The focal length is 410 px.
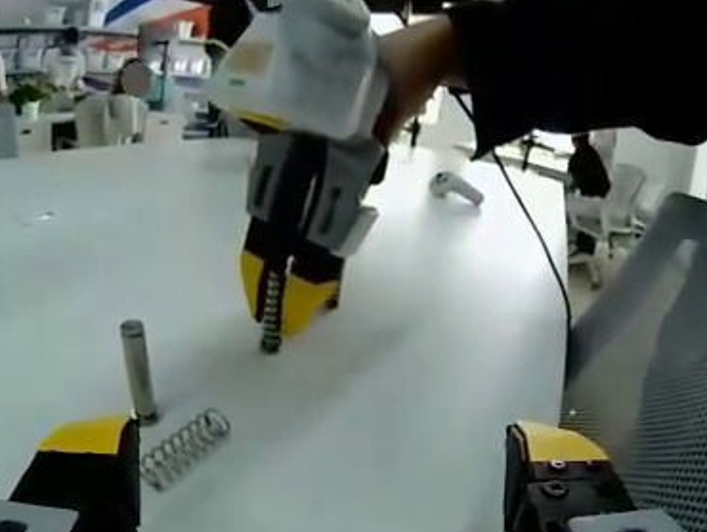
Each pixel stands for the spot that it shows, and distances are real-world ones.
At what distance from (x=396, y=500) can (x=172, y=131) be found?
338.2 cm

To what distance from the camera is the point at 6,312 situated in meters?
0.23

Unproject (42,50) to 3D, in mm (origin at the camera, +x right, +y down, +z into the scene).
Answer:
(-3283, -2224, 2882)

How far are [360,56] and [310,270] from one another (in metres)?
0.12

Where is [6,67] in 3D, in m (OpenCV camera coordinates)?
(-3.606, -1.994, 2.654)

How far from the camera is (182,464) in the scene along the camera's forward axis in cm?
16.5

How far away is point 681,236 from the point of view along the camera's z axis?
0.25 metres

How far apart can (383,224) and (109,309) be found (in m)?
0.41

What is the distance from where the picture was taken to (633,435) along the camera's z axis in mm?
185

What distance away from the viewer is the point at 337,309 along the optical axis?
1.109 feet

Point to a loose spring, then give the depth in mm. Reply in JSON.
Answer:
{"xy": [184, 446], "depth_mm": 174}

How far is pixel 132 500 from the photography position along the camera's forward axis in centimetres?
7.3

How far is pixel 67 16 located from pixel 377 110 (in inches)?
192.09

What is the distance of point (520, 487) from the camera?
8.4 cm

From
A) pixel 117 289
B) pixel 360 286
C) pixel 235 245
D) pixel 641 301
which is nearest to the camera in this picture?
pixel 641 301

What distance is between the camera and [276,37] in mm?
151

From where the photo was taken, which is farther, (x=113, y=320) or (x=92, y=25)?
(x=92, y=25)

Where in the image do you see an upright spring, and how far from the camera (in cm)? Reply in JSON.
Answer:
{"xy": [272, 314], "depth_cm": 25.6}

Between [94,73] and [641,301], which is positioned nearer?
[641,301]
